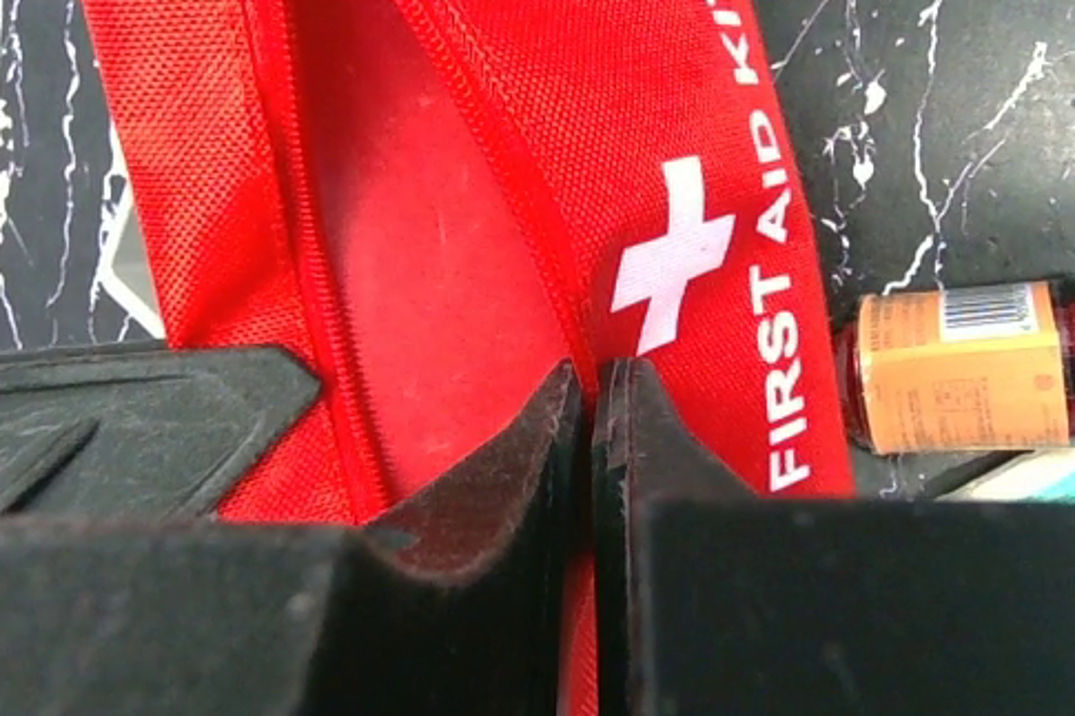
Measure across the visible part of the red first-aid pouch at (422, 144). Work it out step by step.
Physical span: about 11.2 cm
Edge pixels: (143, 219), (760, 55)
Span in pixels = sqrt((760 - 143)^2 + (219 - 55)^2) = 638 px
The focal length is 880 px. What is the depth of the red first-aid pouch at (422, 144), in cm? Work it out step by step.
Distance from the camera = focal length * physical span / span in pixels = 880 * 11.2 / 638 = 15.4 cm
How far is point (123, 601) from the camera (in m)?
0.031
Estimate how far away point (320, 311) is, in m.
0.155
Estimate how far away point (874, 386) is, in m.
0.226
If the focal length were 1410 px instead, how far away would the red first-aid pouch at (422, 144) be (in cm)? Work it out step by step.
Distance from the camera = focal length * physical span / span in pixels = 1410 * 11.2 / 638 = 24.8 cm
